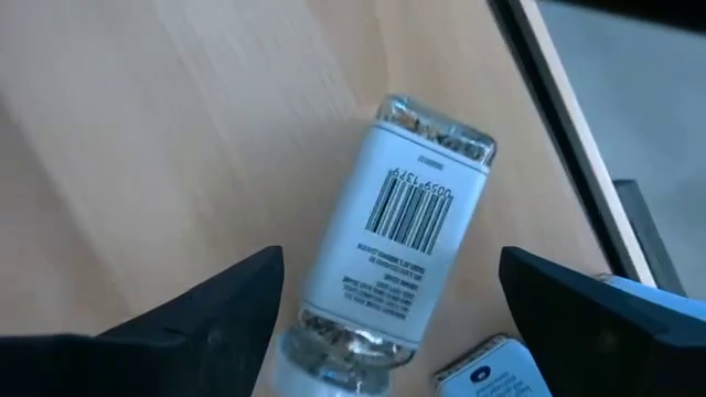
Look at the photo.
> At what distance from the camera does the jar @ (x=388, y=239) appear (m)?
roughly 0.111 m
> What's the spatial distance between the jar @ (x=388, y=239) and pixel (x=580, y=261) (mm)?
roughly 110 mm
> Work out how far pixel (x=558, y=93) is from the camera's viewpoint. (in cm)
roughly 17.1 cm
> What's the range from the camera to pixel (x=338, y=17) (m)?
roughly 0.151 m
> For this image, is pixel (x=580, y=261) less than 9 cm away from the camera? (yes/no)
no
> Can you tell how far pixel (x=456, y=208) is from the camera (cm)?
roughly 11.3 cm
